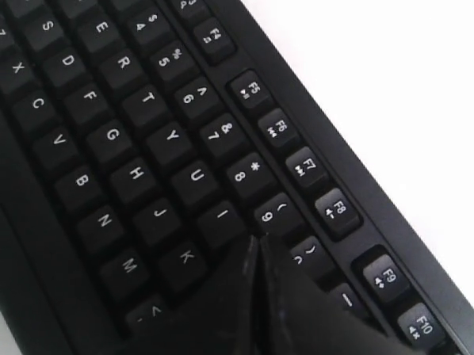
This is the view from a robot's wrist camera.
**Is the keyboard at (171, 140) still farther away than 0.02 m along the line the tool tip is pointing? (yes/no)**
yes

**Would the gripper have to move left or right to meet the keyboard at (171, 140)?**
left

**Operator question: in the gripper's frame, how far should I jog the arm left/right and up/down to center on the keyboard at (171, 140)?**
left: 0.033 m, then up: 0.032 m

